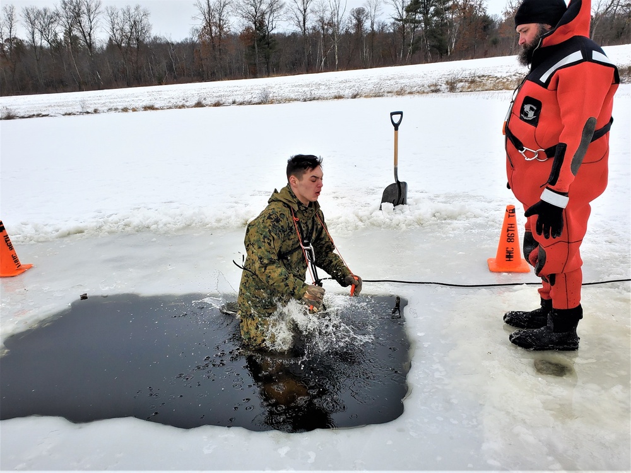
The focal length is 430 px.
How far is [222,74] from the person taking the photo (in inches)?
1784

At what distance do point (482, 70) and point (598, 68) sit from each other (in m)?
23.0

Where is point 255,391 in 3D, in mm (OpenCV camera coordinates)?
(-381, 995, 2758)

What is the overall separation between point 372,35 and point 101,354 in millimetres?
49780

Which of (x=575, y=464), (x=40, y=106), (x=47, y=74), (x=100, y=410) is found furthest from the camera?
(x=47, y=74)

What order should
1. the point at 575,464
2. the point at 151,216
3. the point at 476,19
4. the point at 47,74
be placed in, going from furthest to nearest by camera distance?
the point at 47,74
the point at 476,19
the point at 151,216
the point at 575,464

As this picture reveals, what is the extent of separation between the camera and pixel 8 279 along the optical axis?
15.6 ft

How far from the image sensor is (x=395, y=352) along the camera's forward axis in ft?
10.2

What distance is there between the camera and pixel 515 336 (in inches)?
120

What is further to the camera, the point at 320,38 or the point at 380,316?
the point at 320,38

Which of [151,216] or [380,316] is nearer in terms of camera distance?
[380,316]

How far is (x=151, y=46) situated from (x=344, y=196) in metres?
56.0

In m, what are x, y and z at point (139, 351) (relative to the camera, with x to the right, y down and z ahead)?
(-1.34, 0.88, 3.29)

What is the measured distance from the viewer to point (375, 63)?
147 feet

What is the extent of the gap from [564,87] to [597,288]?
7.07 feet

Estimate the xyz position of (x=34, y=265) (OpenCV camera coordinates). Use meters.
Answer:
(-3.30, 0.34, 5.07)

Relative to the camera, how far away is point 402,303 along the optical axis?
383 centimetres

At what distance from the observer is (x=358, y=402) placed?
8.63ft

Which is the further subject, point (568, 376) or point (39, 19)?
point (39, 19)

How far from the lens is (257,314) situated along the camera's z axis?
317cm

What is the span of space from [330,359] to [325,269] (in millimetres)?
724

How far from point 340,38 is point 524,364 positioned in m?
49.1

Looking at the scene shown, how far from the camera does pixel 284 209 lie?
300cm
